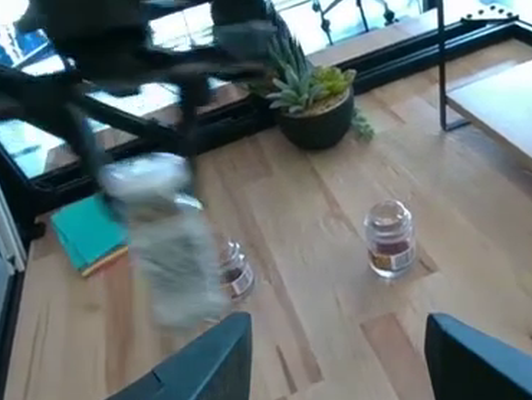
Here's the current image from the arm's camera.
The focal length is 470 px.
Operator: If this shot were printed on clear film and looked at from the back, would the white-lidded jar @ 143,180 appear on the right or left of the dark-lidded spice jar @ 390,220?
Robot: right
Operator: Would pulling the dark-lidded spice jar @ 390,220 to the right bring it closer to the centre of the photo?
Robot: no
